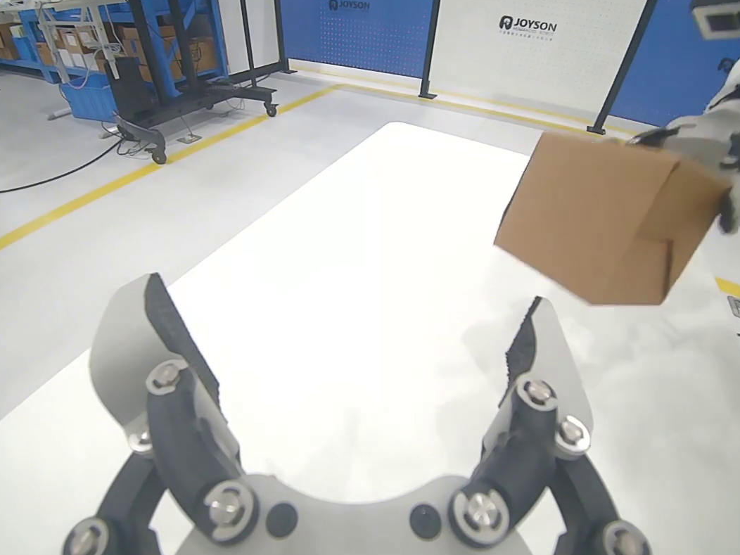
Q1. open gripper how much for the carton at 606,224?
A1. 0.114 m

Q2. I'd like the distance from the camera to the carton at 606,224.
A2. 0.178 m

